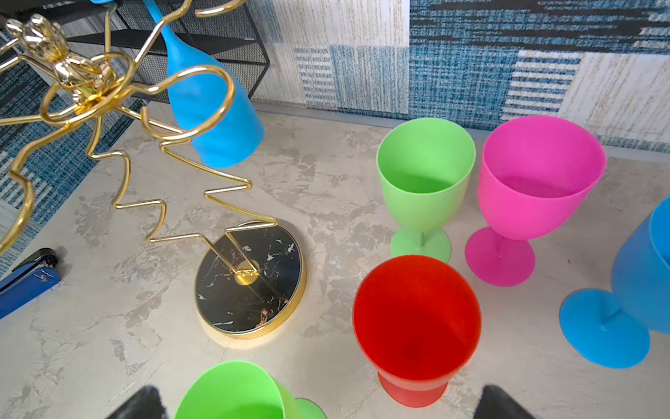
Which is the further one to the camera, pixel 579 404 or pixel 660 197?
pixel 660 197

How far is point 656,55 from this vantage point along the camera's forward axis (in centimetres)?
39.0

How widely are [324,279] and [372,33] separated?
0.34 m

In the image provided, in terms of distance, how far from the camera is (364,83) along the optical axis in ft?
1.85

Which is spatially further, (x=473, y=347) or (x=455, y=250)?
(x=455, y=250)

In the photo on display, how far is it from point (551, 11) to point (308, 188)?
1.187ft

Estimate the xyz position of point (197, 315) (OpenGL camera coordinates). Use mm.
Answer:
(-189, -137, -434)

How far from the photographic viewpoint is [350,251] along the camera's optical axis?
0.44 m

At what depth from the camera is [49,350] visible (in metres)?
0.45

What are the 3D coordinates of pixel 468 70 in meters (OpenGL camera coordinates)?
(0.189, 0.184, -0.482)

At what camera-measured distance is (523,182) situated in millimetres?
337

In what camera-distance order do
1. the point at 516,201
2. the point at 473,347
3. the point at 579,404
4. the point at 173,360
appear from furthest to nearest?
1. the point at 173,360
2. the point at 579,404
3. the point at 516,201
4. the point at 473,347

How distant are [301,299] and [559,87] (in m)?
0.43

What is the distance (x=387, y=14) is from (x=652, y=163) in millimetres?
384

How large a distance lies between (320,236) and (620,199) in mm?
375

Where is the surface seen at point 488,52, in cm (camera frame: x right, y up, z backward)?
(20.3, 19.5, -45.4)

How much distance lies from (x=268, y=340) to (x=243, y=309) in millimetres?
49

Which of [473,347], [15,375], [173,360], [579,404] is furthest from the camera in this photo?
[15,375]

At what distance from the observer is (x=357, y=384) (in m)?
0.35

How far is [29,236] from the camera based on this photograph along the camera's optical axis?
627 mm

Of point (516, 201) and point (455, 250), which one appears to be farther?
point (455, 250)

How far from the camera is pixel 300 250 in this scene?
1.435 ft

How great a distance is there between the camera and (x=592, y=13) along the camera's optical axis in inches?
15.05
